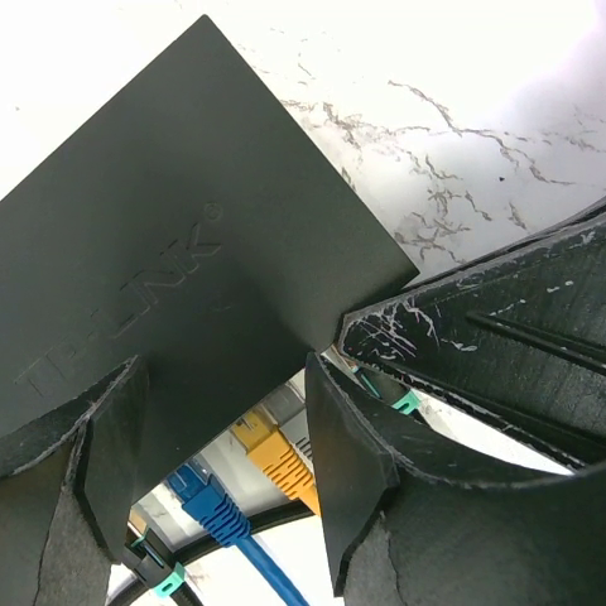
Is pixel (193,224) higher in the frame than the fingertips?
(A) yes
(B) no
A

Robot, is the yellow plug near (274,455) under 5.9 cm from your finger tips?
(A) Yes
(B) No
A

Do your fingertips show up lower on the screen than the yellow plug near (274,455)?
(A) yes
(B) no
B

